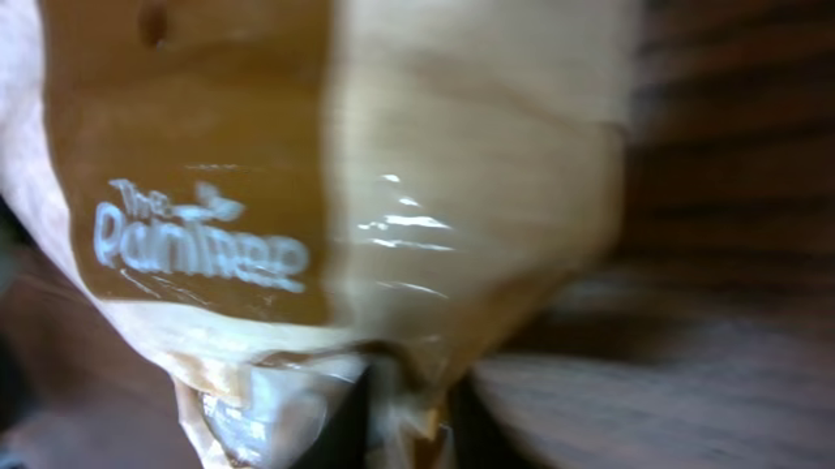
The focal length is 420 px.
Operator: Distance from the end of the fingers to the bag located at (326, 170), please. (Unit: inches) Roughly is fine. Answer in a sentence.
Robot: I estimate 2 in.
